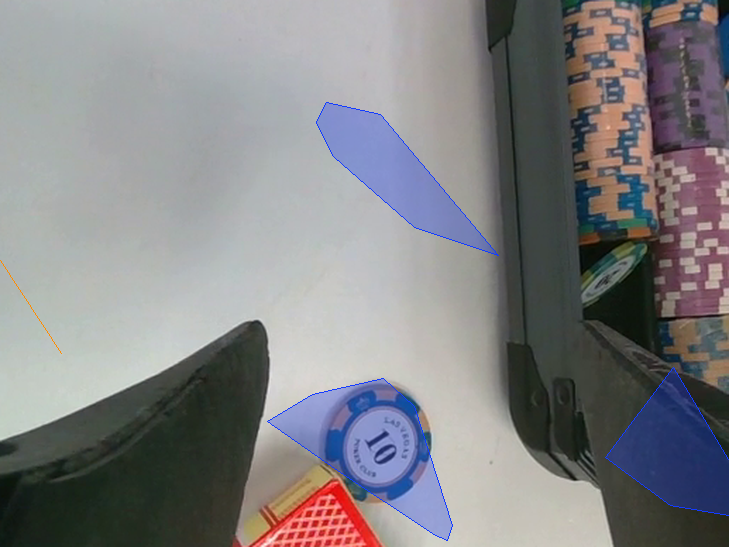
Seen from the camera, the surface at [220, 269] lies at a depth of 21 cm.
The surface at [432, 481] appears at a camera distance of 23 cm.
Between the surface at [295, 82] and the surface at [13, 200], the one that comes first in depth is the surface at [13, 200].
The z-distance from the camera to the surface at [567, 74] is 20 cm.
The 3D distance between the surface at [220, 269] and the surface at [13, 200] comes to 6 cm.
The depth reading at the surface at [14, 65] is 19 cm.
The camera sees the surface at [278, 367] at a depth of 21 cm.
